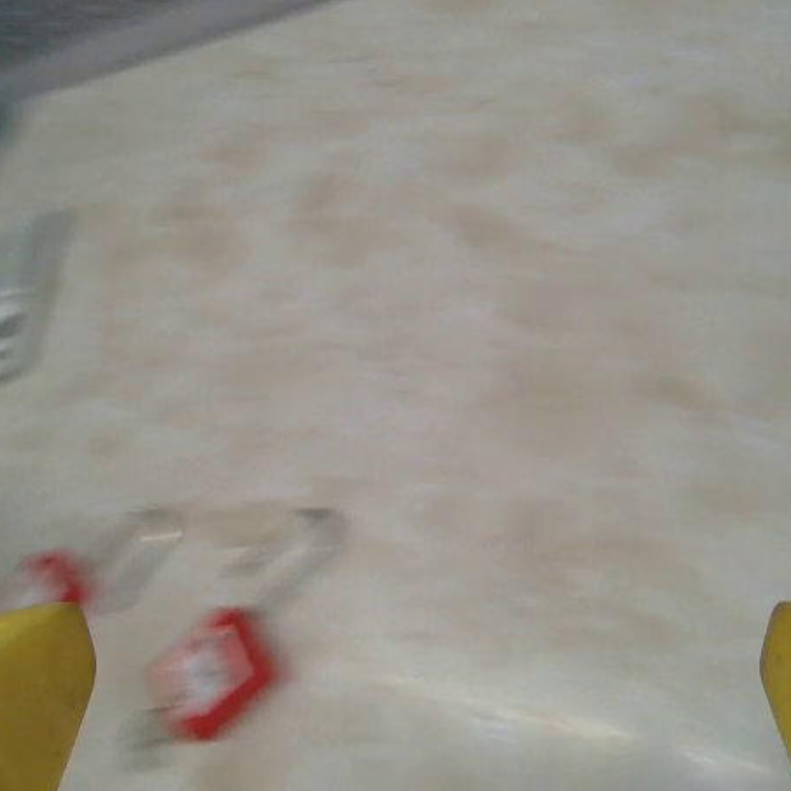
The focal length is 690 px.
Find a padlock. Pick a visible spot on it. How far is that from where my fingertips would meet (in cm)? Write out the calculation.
Where the fingertips would meet: pixel (428, 638), depth ≈ 9.3 cm
Padlock: pixel (207, 678), depth ≈ 30.0 cm
Ahead = object depth - fingertip depth = 30.0 - 9.3 = 20.7 cm
Right of the fingertips ≈ -9.6 cm
Down from the fingertips ≈ 9.6 cm
Straight-line distance = √(ahead² + right² + down²) = √(20.7² + (-9.6)² + 9.6²) = 24.8 cm
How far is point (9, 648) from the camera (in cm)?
7.6
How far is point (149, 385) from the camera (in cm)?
44.1
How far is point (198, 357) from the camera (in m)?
0.432
